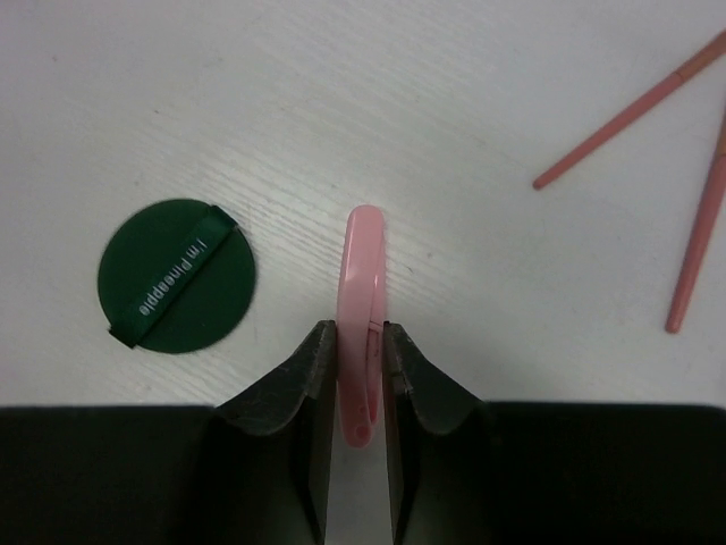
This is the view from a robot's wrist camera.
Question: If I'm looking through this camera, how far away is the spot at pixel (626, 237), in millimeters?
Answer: ~158 mm

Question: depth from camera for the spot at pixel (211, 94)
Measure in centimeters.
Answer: ~15.8 cm

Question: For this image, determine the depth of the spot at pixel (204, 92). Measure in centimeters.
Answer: ~15.8 cm

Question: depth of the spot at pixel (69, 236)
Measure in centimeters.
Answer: ~15.1 cm

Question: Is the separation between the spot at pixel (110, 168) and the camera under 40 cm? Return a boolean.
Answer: True

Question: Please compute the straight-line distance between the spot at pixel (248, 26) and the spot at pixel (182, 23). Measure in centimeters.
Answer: ~2.4 cm

